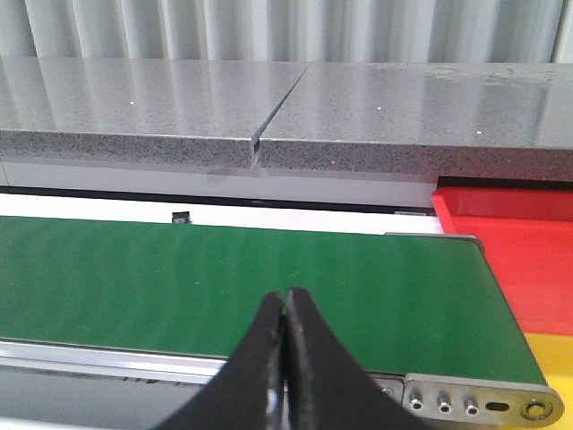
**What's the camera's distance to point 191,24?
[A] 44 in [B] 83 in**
A

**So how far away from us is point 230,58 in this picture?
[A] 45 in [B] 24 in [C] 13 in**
A

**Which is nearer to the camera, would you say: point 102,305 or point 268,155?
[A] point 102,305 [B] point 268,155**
A

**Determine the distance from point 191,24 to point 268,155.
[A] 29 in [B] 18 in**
A

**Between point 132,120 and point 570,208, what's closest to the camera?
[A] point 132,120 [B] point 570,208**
B

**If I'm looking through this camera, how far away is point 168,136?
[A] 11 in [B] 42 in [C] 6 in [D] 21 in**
D

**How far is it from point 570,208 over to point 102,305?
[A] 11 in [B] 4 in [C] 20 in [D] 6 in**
C

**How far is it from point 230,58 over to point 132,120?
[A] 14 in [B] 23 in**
B

